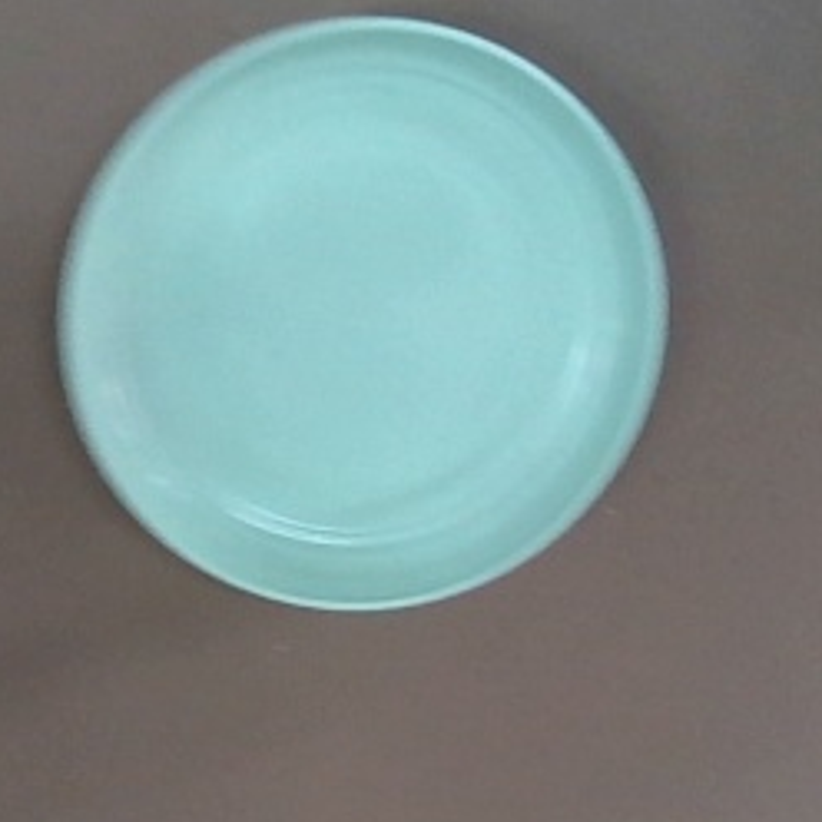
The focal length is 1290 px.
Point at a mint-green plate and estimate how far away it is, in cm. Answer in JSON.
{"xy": [366, 273], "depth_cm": 43.6}
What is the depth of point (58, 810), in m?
0.535
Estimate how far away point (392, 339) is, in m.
0.445
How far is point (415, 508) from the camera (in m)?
0.470
